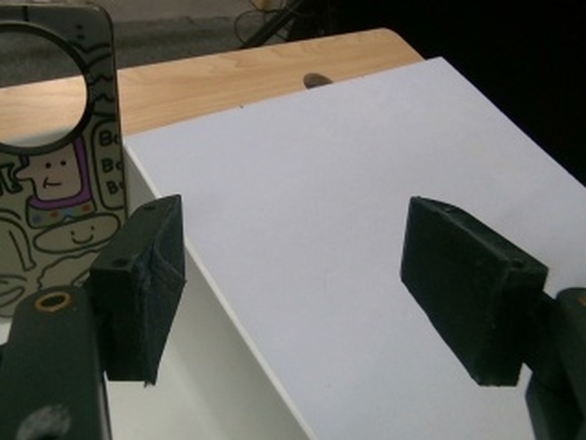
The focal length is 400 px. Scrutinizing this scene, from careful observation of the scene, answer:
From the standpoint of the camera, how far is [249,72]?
0.477m

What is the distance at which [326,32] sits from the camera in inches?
61.41

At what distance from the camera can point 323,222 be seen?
36.2cm

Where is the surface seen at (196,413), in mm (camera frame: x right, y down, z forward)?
(-58, 116, 232)

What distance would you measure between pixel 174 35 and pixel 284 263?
149.4 cm

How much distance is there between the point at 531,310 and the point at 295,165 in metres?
0.321

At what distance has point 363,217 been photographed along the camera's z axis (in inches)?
15.16

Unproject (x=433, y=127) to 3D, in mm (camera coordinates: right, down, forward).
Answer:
(174, -116, 518)

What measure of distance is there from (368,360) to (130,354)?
26.1 cm

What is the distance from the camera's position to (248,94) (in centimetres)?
45.4

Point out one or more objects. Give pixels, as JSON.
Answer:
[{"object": "door hanger", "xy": [26, 147]}]

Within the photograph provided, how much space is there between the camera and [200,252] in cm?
29.8

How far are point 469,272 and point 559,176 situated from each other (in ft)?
1.909

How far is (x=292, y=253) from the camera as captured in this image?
32.9cm

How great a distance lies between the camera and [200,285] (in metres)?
0.189

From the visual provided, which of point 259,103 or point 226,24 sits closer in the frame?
point 259,103

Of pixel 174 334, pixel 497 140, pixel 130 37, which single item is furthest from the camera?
pixel 130 37

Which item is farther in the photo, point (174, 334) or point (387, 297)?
point (387, 297)
